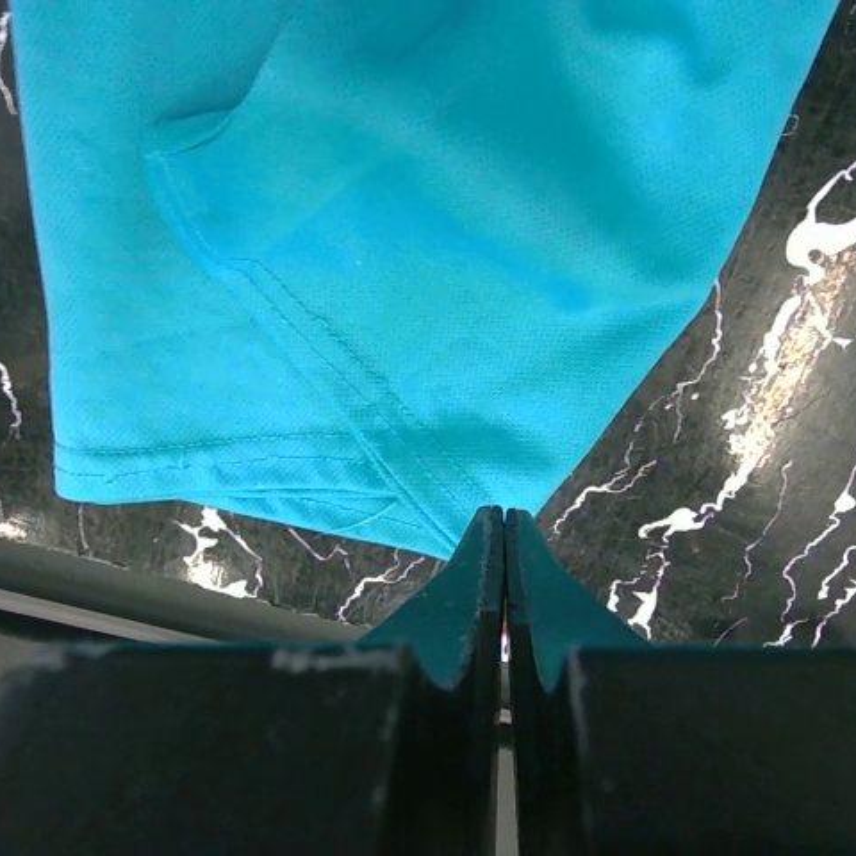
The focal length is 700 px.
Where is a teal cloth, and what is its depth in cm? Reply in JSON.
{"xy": [375, 250], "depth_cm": 19.7}
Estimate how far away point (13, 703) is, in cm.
3.2
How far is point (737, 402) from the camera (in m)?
0.226
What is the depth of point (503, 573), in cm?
10.7
